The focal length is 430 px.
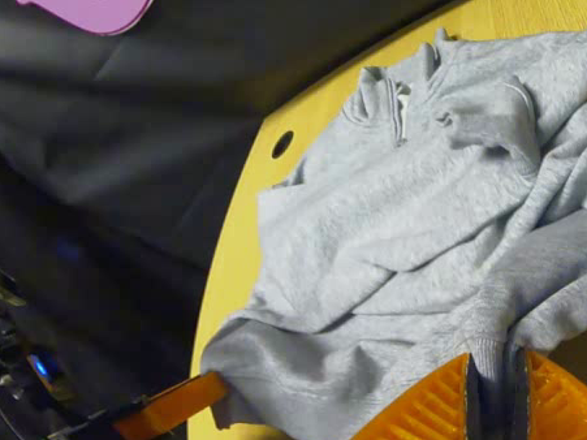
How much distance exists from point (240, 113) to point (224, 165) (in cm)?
14.3

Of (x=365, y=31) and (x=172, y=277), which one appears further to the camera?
(x=172, y=277)

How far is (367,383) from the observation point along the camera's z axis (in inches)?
11.25

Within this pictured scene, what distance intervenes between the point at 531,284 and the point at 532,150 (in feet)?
0.436

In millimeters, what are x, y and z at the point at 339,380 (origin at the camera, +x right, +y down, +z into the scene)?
(22, 132, 288)

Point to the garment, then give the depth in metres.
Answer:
(443, 227), 0.277 metres

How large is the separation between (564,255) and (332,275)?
0.778ft

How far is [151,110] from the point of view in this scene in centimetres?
78.6

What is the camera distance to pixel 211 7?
0.562 meters

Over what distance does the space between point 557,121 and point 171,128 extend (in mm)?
739

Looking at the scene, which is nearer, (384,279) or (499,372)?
(499,372)

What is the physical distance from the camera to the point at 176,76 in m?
0.715

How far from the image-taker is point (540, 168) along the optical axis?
21.9 centimetres

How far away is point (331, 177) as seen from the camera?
0.482 m

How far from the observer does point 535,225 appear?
0.216m

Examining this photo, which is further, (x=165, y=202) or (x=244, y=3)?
(x=165, y=202)

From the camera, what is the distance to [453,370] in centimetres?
12.3

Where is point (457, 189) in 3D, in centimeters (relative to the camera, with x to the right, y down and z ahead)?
(11.6, -2.4, 27.8)
